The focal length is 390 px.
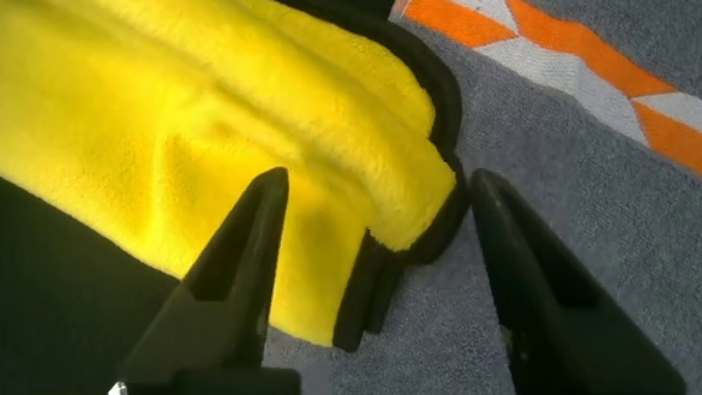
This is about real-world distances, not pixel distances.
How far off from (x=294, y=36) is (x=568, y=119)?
12.7 centimetres

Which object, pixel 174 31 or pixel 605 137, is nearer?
pixel 174 31

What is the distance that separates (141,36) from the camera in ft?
0.492

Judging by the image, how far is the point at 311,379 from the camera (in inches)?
6.90

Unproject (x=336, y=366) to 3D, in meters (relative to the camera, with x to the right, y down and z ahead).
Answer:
(-0.007, 0.077, 0.176)

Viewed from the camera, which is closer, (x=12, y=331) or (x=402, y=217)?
(x=402, y=217)

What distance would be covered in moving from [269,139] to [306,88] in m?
0.027

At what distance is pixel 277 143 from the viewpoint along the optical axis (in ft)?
0.503

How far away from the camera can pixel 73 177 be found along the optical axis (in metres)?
0.162

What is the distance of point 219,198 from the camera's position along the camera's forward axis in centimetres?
15.9

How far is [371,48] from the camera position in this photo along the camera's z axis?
170mm

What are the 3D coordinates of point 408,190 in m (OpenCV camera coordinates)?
(0.021, -0.003, 0.142)

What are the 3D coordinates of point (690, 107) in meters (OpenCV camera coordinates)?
(0.154, -0.041, 0.178)

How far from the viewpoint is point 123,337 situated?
176mm

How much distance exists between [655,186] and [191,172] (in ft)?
0.673

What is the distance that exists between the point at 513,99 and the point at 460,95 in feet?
0.084

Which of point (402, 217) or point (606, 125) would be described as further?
point (606, 125)

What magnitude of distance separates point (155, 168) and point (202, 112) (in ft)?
0.102

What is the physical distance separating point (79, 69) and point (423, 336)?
189 millimetres

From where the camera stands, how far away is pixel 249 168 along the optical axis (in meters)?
0.157

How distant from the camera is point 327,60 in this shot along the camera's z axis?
16.1 cm
